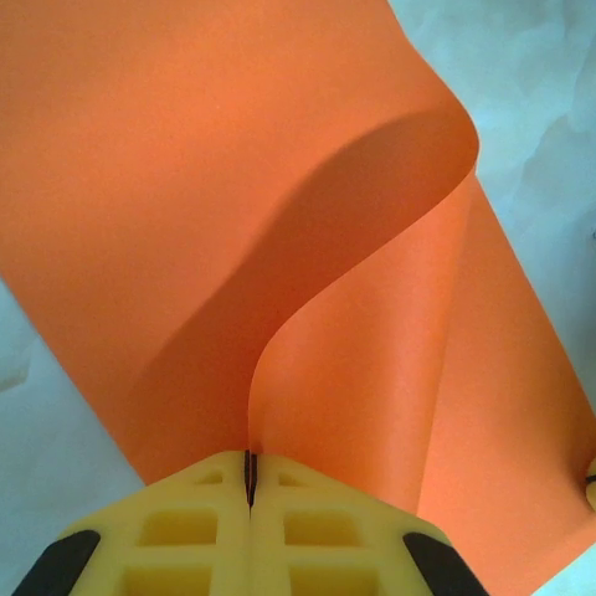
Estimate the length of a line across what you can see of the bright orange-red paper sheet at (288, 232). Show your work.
Physical size ≈ 10.3 cm
Endpoints: (75, 380), (464, 112)
Size in pixels = √((464 − 75)² + (380 − 112)²) = 472 px
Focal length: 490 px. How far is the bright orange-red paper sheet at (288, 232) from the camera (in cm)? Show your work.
Depth = focal length × physical size ÷ size in pixels = 490 × 10.3 ÷ 472 = 10.7 cm
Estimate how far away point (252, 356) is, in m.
0.104
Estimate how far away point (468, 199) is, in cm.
11.1
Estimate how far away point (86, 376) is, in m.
0.097
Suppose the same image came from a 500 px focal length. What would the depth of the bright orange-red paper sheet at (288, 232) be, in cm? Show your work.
Depth = focal length × physical size ÷ size in pixels = 500 × 10.3 ÷ 472 = 10.9 cm
